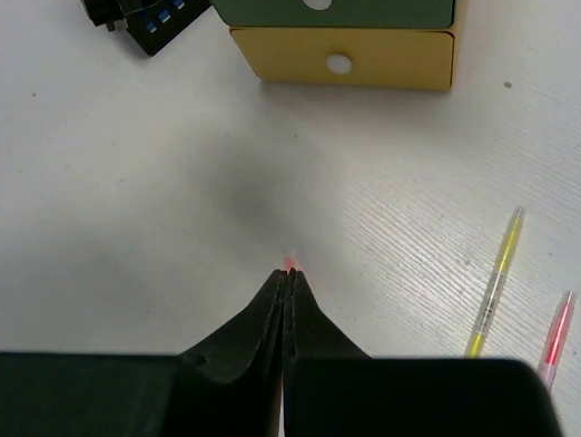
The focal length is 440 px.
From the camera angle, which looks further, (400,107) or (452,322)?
(400,107)

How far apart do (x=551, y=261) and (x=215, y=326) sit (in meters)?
0.266

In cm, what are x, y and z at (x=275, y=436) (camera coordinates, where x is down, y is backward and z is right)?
(2.8, -5.4, -0.2)

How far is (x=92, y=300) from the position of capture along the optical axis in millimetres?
416

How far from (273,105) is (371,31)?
0.128m

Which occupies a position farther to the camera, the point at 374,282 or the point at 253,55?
the point at 253,55

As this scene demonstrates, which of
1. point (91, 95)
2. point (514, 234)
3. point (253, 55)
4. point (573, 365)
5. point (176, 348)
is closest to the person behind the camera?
point (573, 365)

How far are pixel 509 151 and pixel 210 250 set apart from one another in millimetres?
265

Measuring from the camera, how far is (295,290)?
0.400ft

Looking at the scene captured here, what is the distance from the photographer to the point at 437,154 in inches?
14.15

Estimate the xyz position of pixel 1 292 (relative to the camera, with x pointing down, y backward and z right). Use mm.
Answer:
(77, -455, -298)

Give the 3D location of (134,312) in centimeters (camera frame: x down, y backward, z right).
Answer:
(8.6, -39.7, -14.2)

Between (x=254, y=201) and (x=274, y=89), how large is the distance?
0.389ft

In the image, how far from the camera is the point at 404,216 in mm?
350

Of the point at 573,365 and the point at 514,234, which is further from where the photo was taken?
the point at 514,234

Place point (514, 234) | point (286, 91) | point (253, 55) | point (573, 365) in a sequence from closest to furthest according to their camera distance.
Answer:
point (573, 365)
point (514, 234)
point (253, 55)
point (286, 91)

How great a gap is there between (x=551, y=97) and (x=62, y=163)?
0.488 m

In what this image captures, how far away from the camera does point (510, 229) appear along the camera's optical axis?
32.0 cm

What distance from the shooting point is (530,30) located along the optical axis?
37.1 cm

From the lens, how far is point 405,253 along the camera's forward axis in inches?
13.35

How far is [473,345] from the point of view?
29.8 centimetres

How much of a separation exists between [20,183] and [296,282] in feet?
1.589

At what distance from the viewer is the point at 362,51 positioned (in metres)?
0.357
